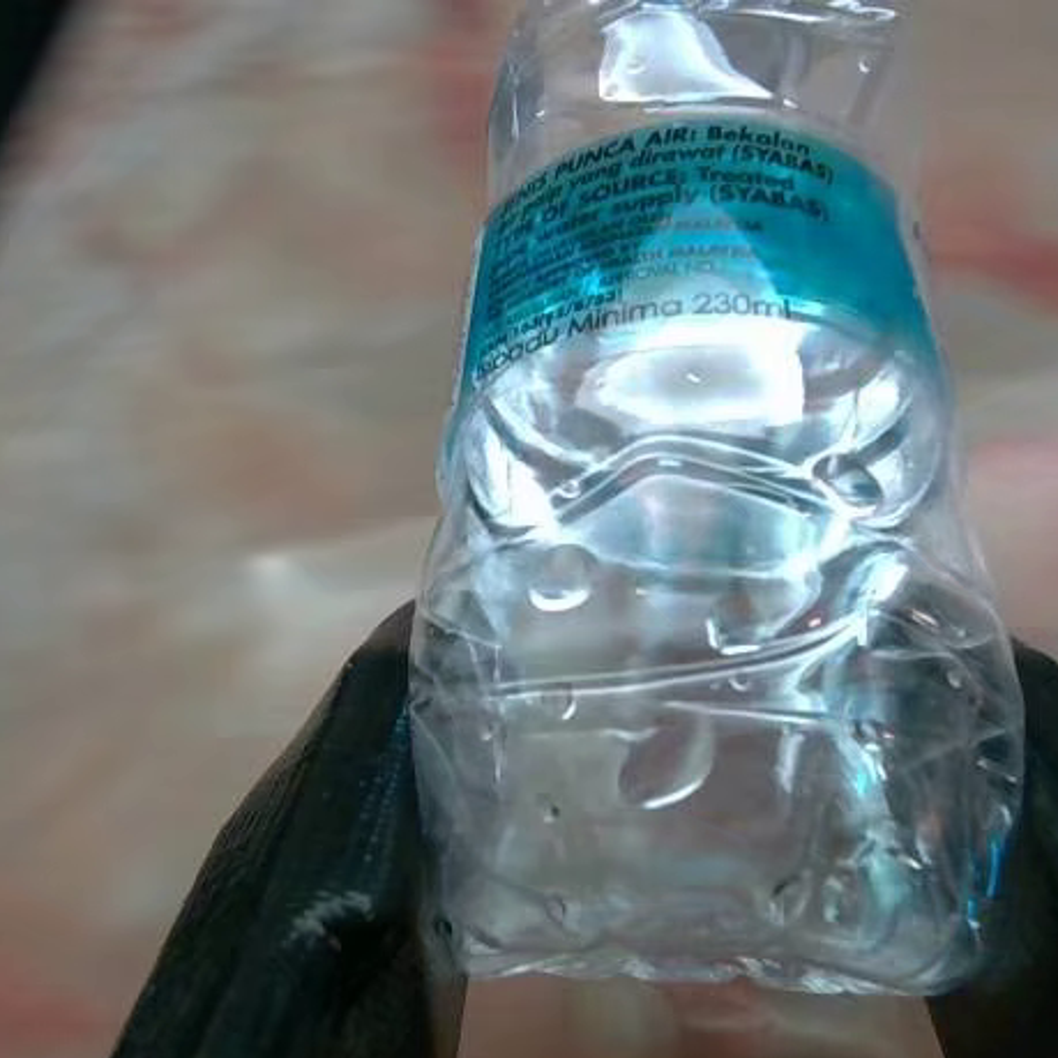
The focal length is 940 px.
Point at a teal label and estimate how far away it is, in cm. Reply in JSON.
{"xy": [699, 217], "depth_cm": 8.5}
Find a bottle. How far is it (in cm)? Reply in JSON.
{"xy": [720, 715], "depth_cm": 6.8}
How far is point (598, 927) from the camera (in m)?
0.067
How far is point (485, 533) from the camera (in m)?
0.078
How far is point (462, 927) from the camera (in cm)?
6.9
